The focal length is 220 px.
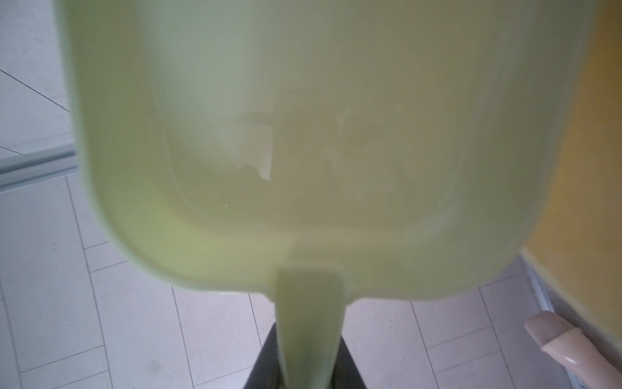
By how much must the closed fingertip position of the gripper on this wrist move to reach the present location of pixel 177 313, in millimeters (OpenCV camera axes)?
(-199, 110, 260)

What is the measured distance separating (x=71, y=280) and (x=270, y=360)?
465mm

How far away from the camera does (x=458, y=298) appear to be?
14.41 inches

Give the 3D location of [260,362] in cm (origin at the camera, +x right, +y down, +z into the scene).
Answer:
(-1.3, 4.8, 7.3)

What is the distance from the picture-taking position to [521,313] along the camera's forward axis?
0.359 metres

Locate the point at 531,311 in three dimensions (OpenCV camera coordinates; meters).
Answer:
(0.385, 0.161, 0.360)

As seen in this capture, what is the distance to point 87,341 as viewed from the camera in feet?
1.132

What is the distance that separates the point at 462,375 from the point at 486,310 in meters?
0.106

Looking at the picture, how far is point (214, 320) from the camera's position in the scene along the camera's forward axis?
355mm

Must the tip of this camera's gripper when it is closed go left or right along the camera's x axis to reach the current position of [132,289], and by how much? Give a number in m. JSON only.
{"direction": "left", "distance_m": 0.274}

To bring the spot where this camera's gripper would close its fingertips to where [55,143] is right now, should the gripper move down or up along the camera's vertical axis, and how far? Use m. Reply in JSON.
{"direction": "up", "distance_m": 0.144}

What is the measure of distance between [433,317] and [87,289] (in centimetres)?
57.3

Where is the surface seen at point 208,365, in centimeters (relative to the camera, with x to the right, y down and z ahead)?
(-14.7, 23.5, 34.7)

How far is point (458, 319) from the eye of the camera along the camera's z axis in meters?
0.364

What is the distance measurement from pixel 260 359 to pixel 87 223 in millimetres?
445

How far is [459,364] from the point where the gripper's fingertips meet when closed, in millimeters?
417

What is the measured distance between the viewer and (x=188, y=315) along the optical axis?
0.354 metres

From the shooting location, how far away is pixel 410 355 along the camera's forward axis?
0.357m

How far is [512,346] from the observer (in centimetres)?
35.5

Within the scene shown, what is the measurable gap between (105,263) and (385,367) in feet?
1.596

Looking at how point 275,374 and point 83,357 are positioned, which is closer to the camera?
point 275,374

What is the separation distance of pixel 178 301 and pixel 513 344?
55.5 centimetres

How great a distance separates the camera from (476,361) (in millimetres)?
357

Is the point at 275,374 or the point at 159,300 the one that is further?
the point at 159,300
